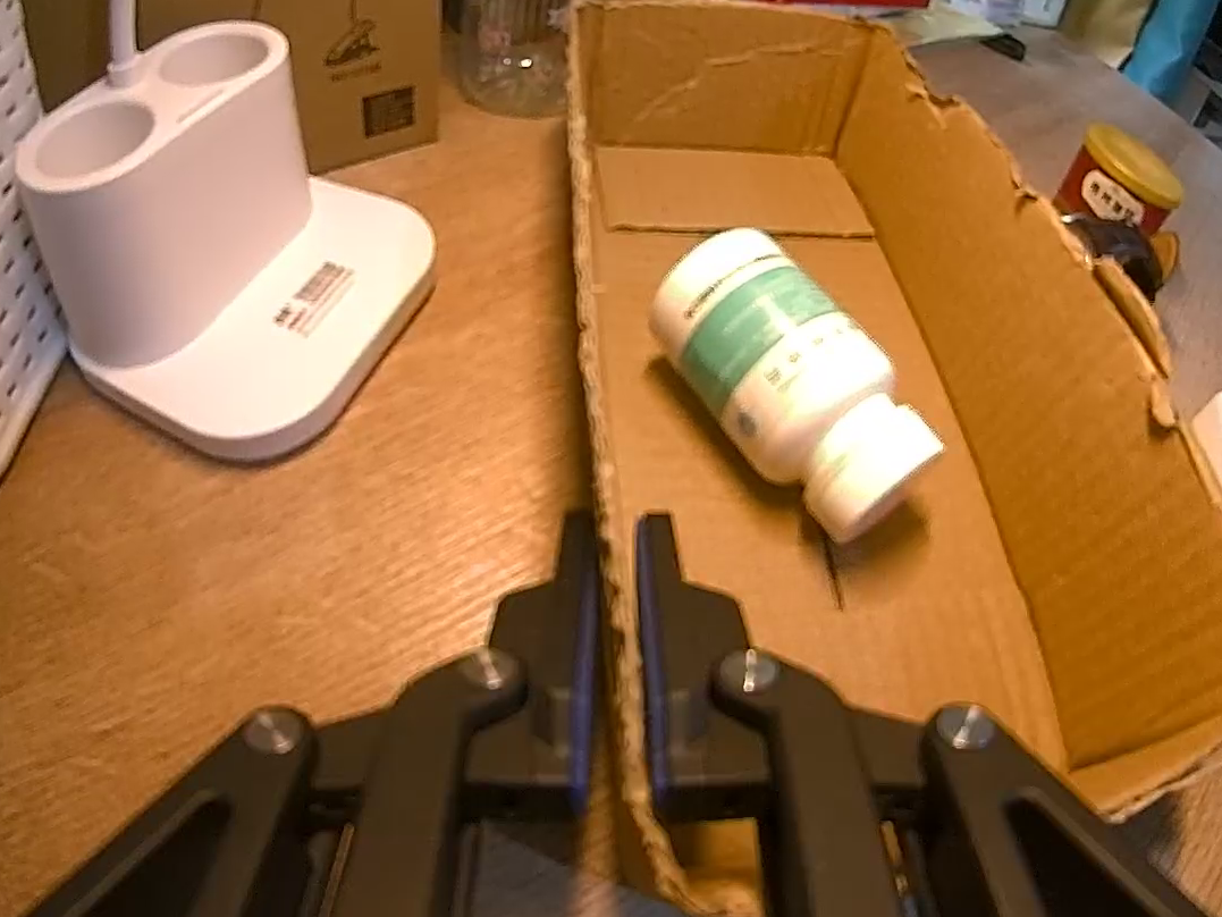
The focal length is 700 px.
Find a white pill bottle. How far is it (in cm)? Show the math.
Location: (783, 368)
Edge pixels: (730, 436), (854, 322)
Size in the image = √((854 − 730)² + (436 − 322)²) = 168 px
Real size ≈ 4.1 cm
Depth = focal length × real size ÷ size in the image = 700 × 4.1 ÷ 168 = 17.1 cm
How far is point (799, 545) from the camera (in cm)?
16.6
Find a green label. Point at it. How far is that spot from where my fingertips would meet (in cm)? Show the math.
Where the fingertips would meet: at (610, 542), depth ≈ 13.1 cm
Green label: at (776, 301), depth ≈ 16.3 cm
Forward = object depth − fingertip depth = 16.3 − 13.1 = 3.2 cm
Right of the fingertips ≈ 4.0 cm
Down from the fingertips ≈ -4.9 cm
Straight-line distance = √(forward² + right² + down²) = √(3.2² + 4.0² + (-4.9)²) = 7.1 cm
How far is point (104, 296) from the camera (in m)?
0.143
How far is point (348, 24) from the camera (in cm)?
21.1
